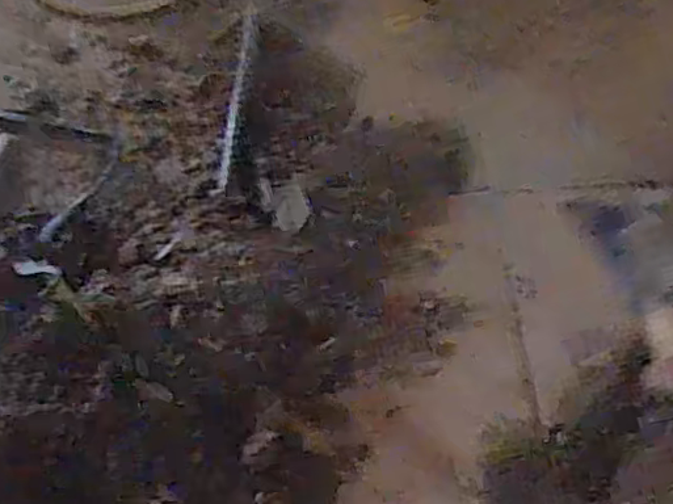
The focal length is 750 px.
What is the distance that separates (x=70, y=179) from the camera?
26.09 inches

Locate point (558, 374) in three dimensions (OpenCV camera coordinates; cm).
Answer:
(17.4, 9.6, 58.6)

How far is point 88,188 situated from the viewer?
26.18 inches

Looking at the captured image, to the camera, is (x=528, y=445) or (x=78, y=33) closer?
(x=528, y=445)

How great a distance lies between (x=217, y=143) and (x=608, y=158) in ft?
1.172

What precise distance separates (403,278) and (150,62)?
341 millimetres

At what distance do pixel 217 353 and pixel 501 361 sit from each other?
0.221m

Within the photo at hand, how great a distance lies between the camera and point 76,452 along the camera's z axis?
0.513 meters

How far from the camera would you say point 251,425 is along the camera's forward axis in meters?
0.549

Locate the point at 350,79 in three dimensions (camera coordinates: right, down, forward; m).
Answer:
(0.014, -0.166, 0.723)

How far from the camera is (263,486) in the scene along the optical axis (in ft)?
1.753

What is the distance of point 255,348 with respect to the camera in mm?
570

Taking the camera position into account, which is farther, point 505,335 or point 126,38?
point 126,38

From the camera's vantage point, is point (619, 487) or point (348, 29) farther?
point (348, 29)

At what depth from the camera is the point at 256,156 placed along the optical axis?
2.180 feet

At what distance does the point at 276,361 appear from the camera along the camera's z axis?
0.568 metres

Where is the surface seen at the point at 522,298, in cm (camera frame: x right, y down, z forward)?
(15.4, 3.9, 61.9)

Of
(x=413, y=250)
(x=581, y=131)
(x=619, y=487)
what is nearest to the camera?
(x=619, y=487)

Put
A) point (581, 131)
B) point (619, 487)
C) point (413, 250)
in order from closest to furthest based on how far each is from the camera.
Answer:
point (619, 487)
point (413, 250)
point (581, 131)

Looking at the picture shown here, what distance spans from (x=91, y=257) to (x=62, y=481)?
0.175m

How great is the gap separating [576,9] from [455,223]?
30.1 centimetres

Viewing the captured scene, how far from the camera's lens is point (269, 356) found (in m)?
0.569

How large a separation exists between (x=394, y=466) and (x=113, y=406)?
0.205 m
